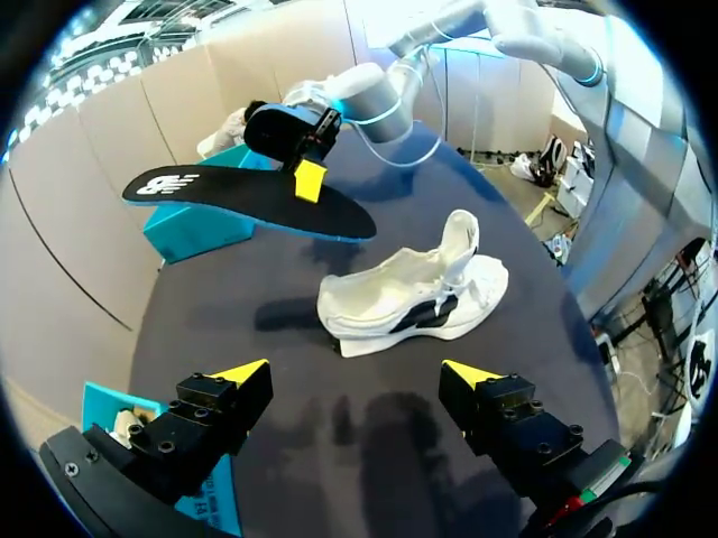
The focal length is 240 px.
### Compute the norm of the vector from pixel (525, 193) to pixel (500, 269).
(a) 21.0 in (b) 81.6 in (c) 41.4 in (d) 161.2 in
b

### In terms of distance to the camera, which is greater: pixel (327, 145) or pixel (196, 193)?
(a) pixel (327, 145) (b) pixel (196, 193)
a

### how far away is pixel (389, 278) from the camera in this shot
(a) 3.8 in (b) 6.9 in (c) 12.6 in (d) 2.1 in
c

